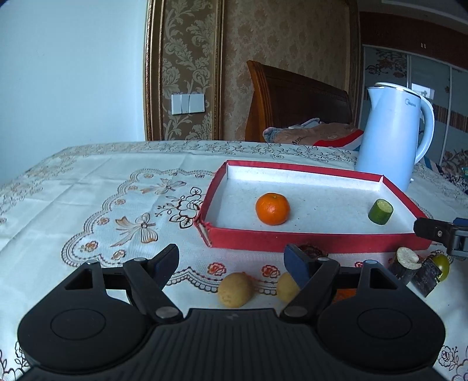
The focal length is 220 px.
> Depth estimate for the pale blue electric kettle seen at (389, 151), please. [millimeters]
roughly 374mm
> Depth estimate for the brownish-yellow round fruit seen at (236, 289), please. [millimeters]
roughly 160mm
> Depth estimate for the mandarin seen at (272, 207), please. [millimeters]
roughly 258mm
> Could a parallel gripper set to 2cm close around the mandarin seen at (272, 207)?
nope
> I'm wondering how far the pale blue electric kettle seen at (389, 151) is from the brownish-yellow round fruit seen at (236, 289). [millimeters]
roughly 430mm
